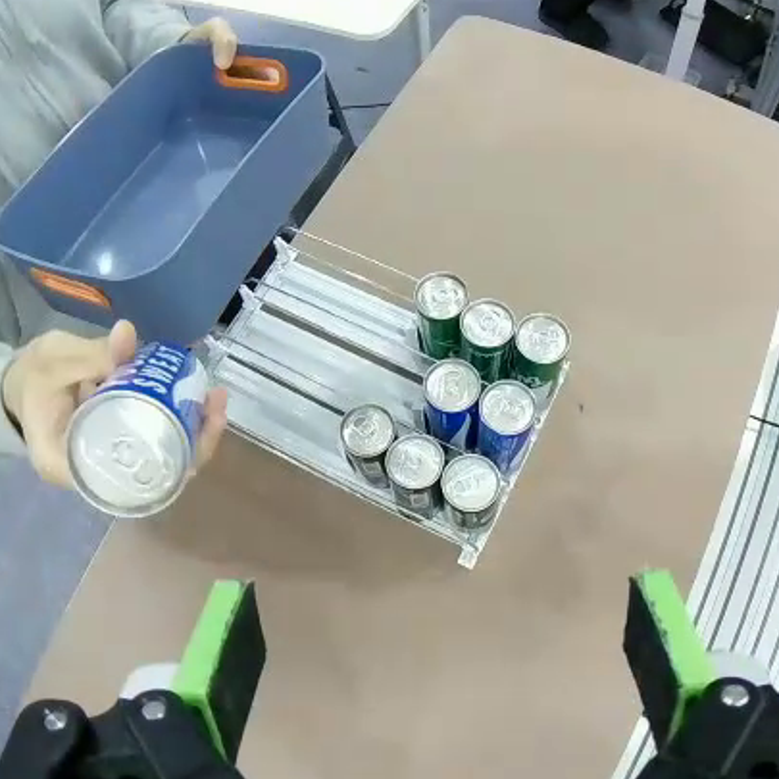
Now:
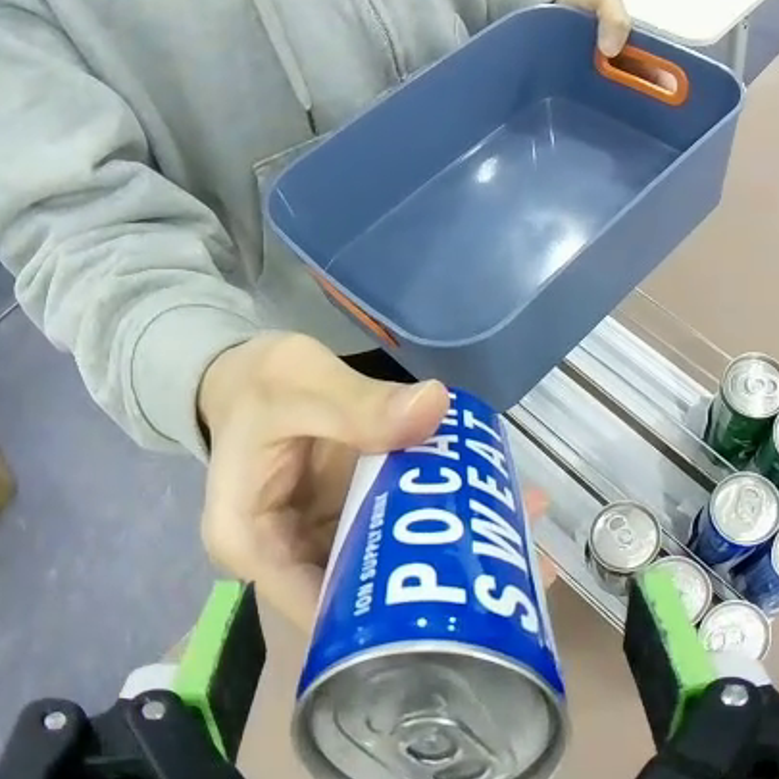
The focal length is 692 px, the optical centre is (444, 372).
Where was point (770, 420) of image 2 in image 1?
[457, 318]
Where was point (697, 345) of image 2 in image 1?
[404, 283]
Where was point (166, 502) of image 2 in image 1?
[2, 565]
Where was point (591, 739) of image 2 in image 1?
[400, 609]
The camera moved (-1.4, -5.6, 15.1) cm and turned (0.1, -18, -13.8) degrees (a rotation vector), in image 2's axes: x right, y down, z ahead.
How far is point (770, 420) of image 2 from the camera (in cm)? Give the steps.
In image 1: (457, 318)
Lens distortion: too large to triangulate
Estimated depth ~ 46.6 cm
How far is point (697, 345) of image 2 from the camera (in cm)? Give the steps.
In image 1: (404, 283)
Lens distortion: too large to triangulate
Estimated depth ~ 64.4 cm
